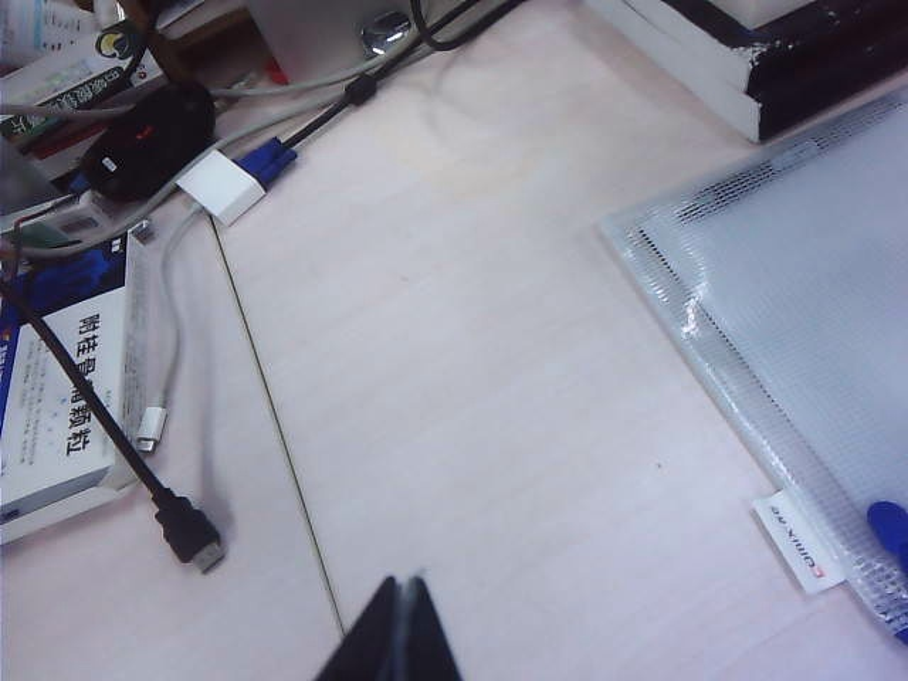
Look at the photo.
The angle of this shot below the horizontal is 54 deg.
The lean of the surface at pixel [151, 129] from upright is 65 deg.
